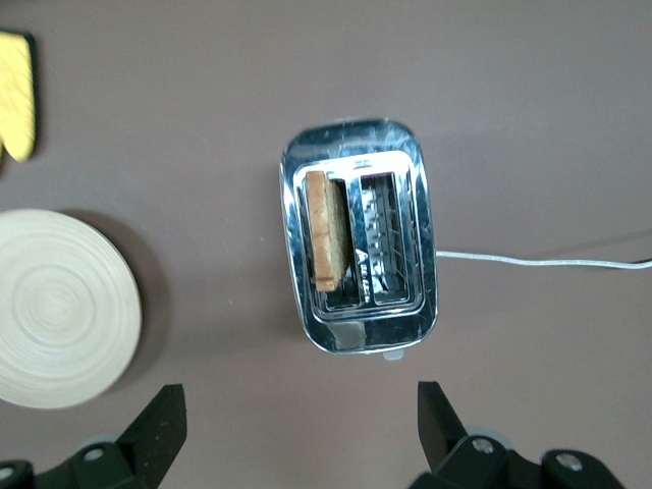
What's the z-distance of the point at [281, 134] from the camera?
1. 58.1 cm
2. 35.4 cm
1.
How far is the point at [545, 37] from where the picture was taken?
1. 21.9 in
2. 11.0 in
1.
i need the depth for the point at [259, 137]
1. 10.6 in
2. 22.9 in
2.
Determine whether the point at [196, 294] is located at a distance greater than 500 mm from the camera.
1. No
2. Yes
2.
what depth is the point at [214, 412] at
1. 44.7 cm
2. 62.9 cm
2.
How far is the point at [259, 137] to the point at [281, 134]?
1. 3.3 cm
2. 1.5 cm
1.
